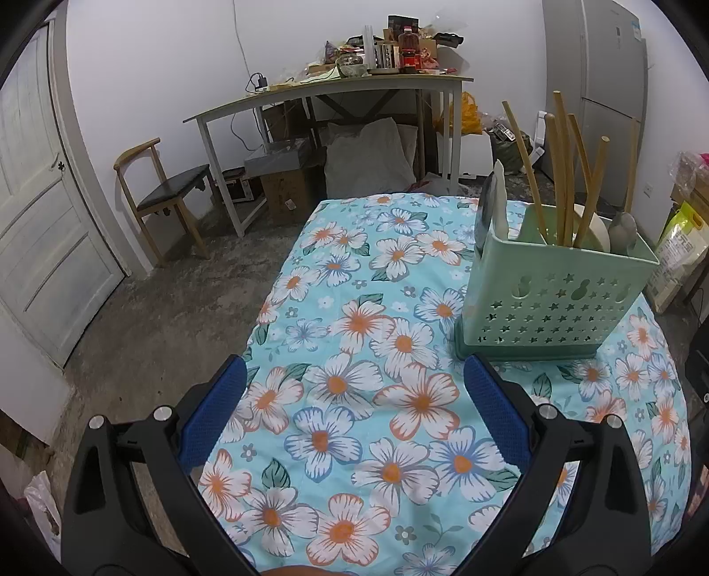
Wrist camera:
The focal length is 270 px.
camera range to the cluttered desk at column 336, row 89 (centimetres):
78.9
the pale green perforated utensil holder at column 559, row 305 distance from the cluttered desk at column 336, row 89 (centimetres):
95.9
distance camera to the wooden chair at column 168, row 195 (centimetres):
104.1
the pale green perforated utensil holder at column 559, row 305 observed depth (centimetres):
18.2
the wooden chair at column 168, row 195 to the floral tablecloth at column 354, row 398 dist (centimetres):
132.7
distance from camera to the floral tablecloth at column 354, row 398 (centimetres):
22.1
